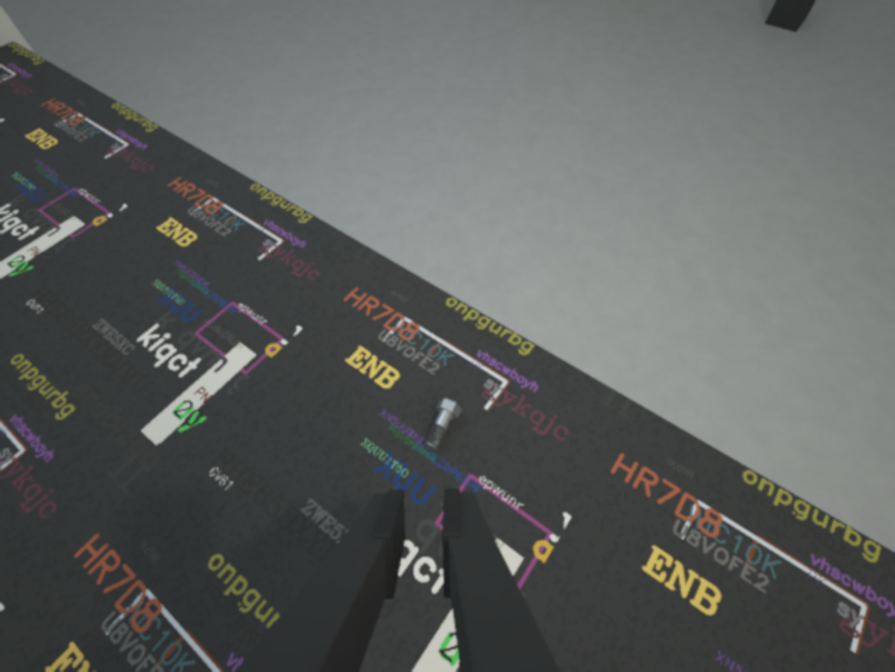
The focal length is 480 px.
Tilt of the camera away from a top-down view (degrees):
32
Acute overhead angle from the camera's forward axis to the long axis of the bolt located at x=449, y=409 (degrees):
26
